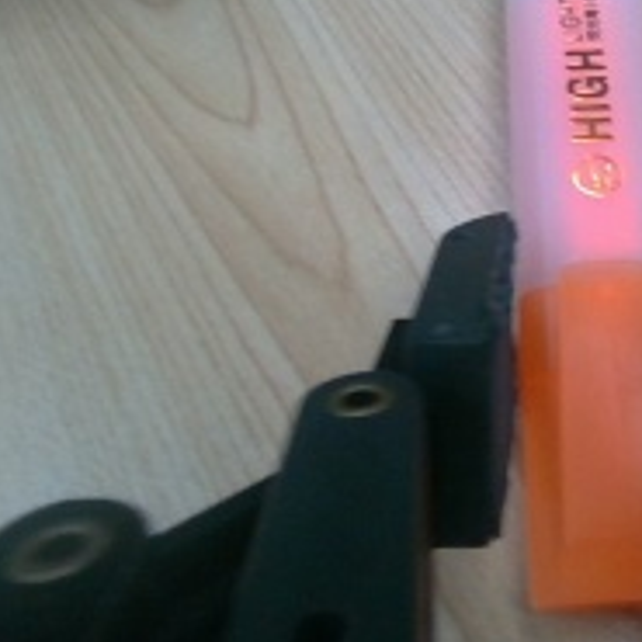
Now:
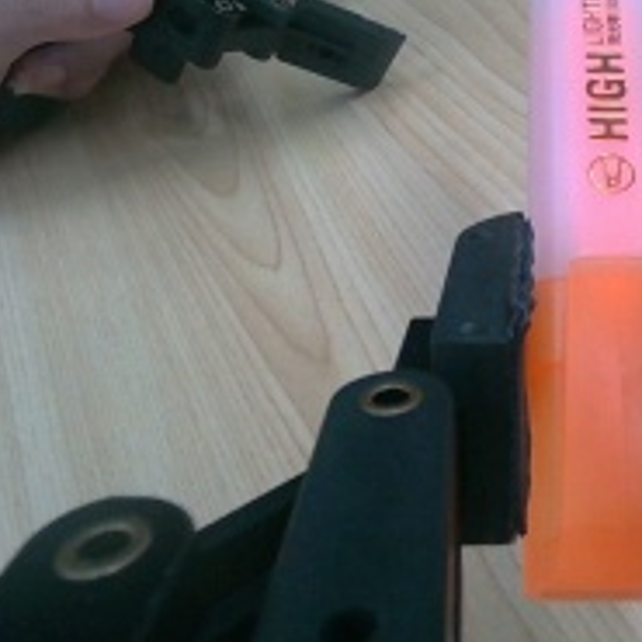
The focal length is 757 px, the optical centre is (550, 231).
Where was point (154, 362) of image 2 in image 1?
[40, 278]
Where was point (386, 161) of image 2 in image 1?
out of view
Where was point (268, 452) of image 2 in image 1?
[249, 449]
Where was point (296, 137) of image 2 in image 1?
out of view
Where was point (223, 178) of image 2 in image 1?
out of view
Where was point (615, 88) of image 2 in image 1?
moved
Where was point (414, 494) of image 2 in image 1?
on the gripper
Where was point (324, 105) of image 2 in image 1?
out of view
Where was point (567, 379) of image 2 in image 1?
moved
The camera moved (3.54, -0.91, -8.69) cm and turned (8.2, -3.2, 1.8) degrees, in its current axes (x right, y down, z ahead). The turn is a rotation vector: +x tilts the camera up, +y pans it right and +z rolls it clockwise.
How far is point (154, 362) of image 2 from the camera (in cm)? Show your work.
In image 1: (40, 278)
Lens distortion: small
Without the rotation = (40, 278) rotated by (-8.2, 3.2, -1.8) degrees = (93, 400)
Parallax in x = 93 - 154 = -61 px
Pixels from centre = 93 - 550 = -457 px
Depth = (focal length * move right - pixels from centre * move ahead) / parallax = (757 * 3.54 - (-457) * (-8.69)) / (-61) = (2679.78 - 3971.33) / (-61) = -1291.55 / (-61) = 21.2 cm
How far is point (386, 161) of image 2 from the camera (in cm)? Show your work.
In image 1: out of view, so can't triangulate
Depth by eye ~ 25.3 cm
